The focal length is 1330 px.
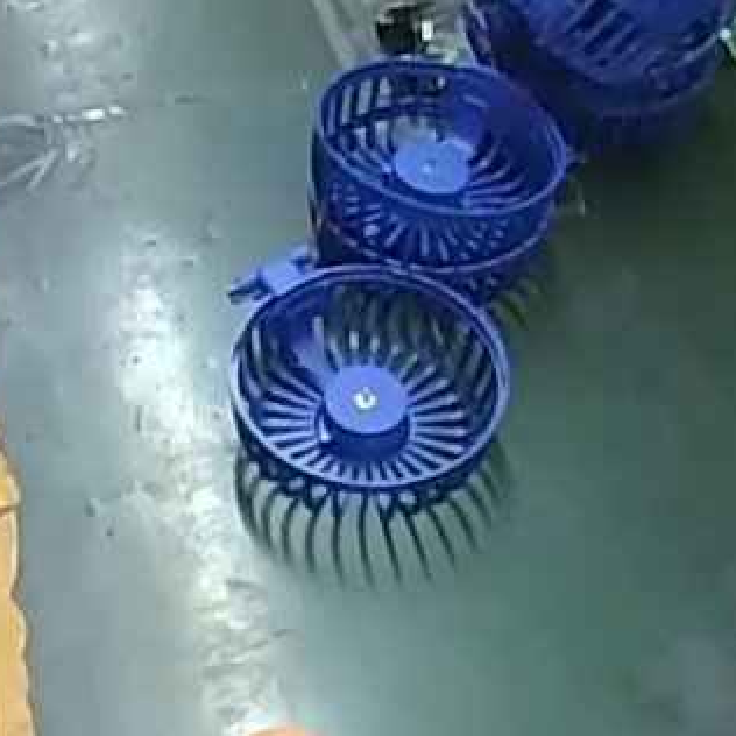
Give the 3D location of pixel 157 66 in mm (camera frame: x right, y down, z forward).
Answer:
(-88, -126, 554)

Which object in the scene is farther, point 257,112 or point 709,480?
point 257,112

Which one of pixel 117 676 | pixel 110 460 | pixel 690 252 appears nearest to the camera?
pixel 117 676

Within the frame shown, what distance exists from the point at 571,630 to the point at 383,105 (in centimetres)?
20.4

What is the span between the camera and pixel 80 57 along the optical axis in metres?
0.558

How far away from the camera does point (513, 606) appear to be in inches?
16.41

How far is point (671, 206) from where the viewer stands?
1.754 ft

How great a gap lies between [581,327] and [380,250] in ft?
0.279

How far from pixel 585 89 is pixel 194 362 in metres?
0.186

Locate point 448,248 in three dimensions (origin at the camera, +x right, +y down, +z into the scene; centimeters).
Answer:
(2.8, -4.1, 45.6)

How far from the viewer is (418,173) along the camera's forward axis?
473 mm

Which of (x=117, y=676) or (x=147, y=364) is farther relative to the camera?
(x=147, y=364)

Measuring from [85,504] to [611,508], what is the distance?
17.1 centimetres

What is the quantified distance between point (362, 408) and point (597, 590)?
9.5 centimetres

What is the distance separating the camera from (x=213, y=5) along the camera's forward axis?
0.575m

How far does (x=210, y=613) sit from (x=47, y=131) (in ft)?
0.737

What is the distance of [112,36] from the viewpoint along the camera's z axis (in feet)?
1.857

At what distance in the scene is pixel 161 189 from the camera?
512 mm

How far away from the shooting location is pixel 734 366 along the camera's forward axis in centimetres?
48.3

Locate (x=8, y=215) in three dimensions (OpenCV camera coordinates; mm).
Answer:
(-136, -58, 504)

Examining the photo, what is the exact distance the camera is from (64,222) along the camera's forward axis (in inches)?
19.73

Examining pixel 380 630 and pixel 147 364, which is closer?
pixel 380 630

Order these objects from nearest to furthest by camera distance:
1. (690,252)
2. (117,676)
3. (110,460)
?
1. (117,676)
2. (110,460)
3. (690,252)
